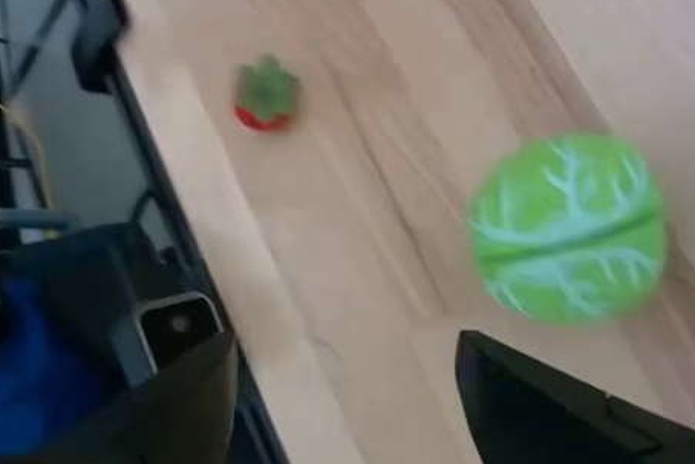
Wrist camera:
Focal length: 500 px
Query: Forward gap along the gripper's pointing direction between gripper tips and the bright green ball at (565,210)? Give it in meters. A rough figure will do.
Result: Something like 0.02 meters.
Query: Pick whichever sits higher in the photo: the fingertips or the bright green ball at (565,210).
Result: The bright green ball at (565,210) is higher in the photo.
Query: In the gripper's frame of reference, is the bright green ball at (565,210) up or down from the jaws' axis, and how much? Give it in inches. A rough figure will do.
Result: The TCP, moving up or down in the gripper's own frame to center on the bright green ball at (565,210), needs to go 1 inch up.
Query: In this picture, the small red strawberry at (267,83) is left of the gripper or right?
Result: Left!
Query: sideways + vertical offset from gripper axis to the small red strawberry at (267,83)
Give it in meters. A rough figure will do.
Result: It's 0.02 meters to the left and 0.06 meters up.
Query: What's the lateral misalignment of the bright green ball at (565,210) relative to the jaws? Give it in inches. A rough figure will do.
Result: Should be 2 inches to the right.
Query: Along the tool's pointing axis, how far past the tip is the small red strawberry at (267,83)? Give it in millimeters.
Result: 125 millimeters in the pointing direction.
